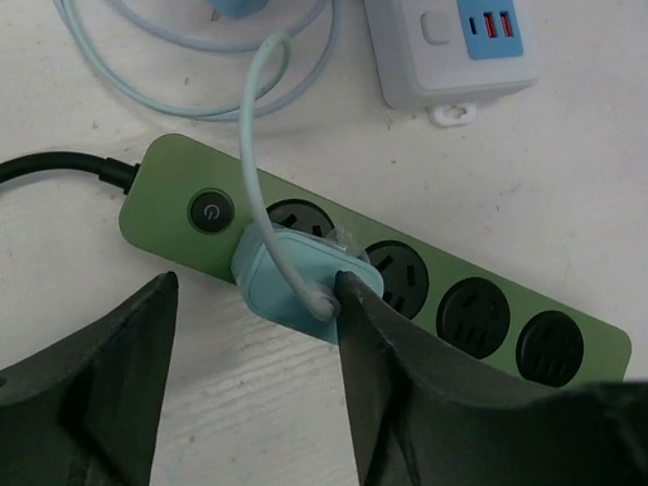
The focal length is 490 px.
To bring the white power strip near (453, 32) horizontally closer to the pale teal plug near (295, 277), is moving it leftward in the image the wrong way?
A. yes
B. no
B.
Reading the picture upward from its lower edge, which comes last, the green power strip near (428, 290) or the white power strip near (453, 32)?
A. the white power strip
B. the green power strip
A.
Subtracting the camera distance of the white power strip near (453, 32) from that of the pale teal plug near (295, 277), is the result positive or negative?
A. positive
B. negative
B.
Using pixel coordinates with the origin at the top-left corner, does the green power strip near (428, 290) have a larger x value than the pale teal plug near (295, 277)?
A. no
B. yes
B.
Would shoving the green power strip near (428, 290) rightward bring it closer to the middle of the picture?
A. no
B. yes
A.
